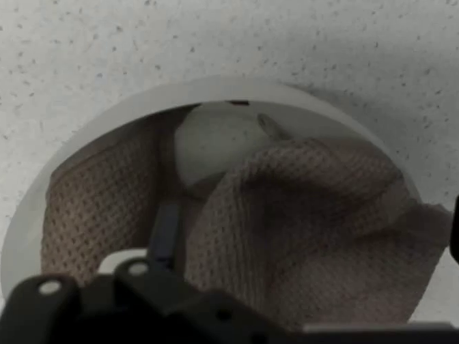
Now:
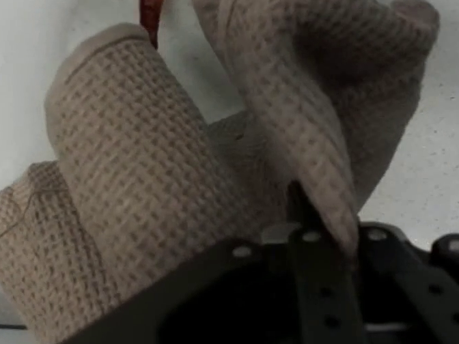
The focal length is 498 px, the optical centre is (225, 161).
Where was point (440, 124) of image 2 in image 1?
out of view
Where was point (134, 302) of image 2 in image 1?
on the gripper
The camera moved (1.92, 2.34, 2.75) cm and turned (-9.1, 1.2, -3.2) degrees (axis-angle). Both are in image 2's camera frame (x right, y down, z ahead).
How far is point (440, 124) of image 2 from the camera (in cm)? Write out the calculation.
Same point in image 1: out of view, so can't triangulate
Estimated depth ≈ 33.3 cm
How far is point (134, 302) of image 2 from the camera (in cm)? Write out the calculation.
Same point in image 1: it moves with the camera, so can't triangulate
Estimated depth ≈ 10.0 cm
